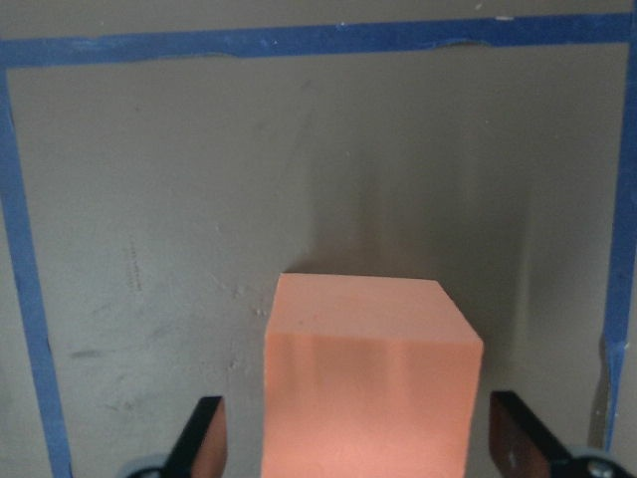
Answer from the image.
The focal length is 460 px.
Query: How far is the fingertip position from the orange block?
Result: 0.043 metres
